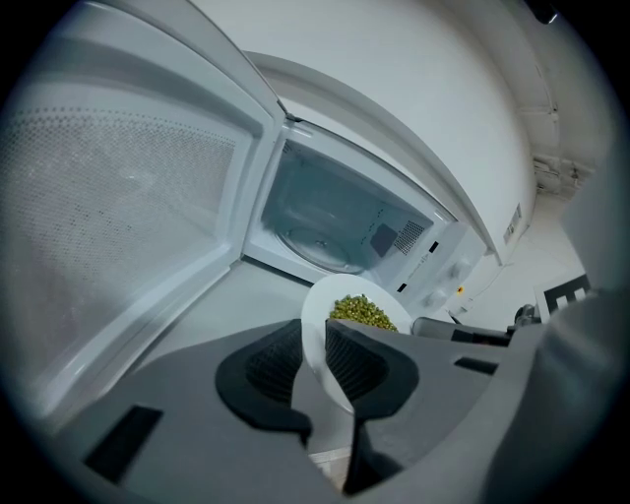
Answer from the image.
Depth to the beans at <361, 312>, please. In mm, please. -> 148 mm
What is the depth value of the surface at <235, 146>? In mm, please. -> 124 mm
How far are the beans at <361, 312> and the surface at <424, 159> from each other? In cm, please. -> 23.5 cm
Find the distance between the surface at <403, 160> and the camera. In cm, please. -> 17.8 cm
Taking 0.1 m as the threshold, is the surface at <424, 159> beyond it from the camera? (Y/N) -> Y
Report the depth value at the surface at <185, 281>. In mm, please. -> 133 mm
